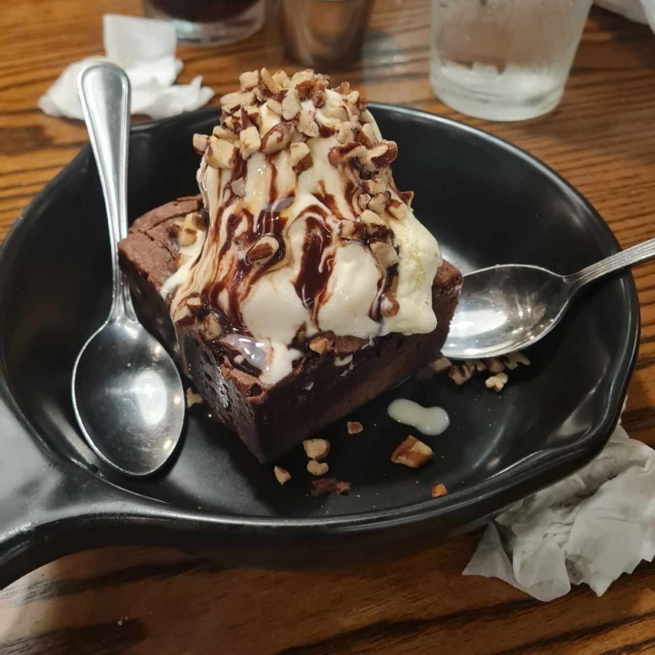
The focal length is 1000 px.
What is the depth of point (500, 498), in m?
0.25
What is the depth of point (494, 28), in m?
0.41
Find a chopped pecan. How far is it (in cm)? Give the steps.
Location: (413, 453)
Edge pixels: (392, 454), (433, 453)
Apparent size = √((433 − 392)² + (454 − 453)²) = 41 px
Actual size ≈ 1.3 cm
Distance = focal length × actual size / apparent size = 1000 × 1.3 / 41 = 31.7 cm
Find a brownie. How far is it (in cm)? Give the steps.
Location: (310, 371)
Edge pixels: (134, 298), (383, 390)
Apparent size = √((383 − 134)² + (390 − 298)²) = 265 px
Actual size ≈ 8.2 cm
Distance = focal length × actual size / apparent size = 1000 × 8.2 / 265 = 30.9 cm
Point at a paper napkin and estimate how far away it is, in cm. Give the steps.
Location: (140, 70)
Edge pixels: (39, 99), (200, 77)
Apparent size = √((200 − 39)² + (99 − 77)²) = 162 px
Actual size ≈ 7.4 cm
Distance = focal length × actual size / apparent size = 1000 × 7.4 / 162 = 45.7 cm
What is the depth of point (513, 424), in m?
0.32
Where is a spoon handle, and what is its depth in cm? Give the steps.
Location: (110, 158)
Edge pixels: (103, 62), (123, 313)
Apparent size = √((123 − 103)² + (313 − 62)²) = 252 px
Actual size ≈ 8.7 cm
Distance = focal length × actual size / apparent size = 1000 × 8.7 / 252 = 34.5 cm
